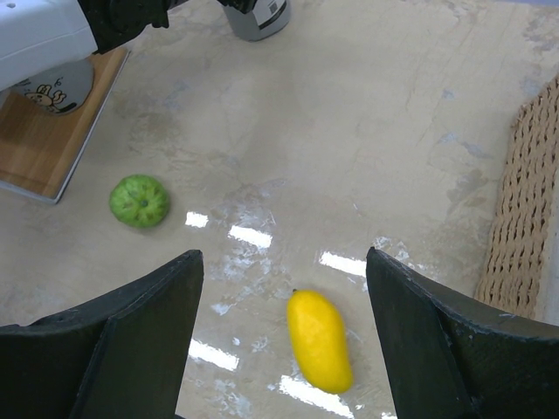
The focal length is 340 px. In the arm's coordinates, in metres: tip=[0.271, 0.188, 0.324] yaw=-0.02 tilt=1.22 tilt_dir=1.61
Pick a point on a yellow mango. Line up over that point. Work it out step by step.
Yellow mango: pixel (315, 323)
Where the gripper would land: (323, 304)
Gap right in the image ≈ -0.010 m
Gap up in the image ≈ -0.021 m
Image right, in the arm's axes = (cos(yaw), sin(yaw)) = (cos(-0.02), sin(-0.02)) = (1.000, -0.020)
Image up, in the arm's axes = (-sin(yaw), cos(yaw)) = (0.020, 1.000)
Move = gap right * image right + gap up * image up = -0.010 * (1.000, -0.020) + (-0.021) * (0.020, 1.000) = (-0.010, -0.021) m
Goal = tip + move = (0.271, 0.188) + (-0.010, -0.021) = (0.261, 0.167) m
Length of the move = sqrt((-0.010)^2 + (-0.021)^2) = 0.023 m
Already lined up (within 0.02 m)? 0.023 >= 0.02, so no
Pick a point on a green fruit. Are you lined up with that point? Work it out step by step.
Green fruit: pixel (138, 201)
Where the gripper would land: (323, 304)
Gap right in the image ≈ -0.238 m
Gap up in the image ≈ 0.133 m
Image right, in the arm's axes = (cos(yaw), sin(yaw)) = (cos(-0.02), sin(-0.02)) = (1.000, -0.020)
Image up, in the arm's axes = (-sin(yaw), cos(yaw)) = (0.020, 1.000)
Move = gap right * image right + gap up * image up = -0.238 * (1.000, -0.020) + 0.133 * (0.020, 1.000) = (-0.235, 0.138) m
Goal = tip + move = (0.271, 0.188) + (-0.235, 0.138) = (0.036, 0.326) m
Length of the move = sqrt((-0.235)^2 + 0.138^2) = 0.273 m
Lined up (within 0.02 m)? 0.273 >= 0.02, so no
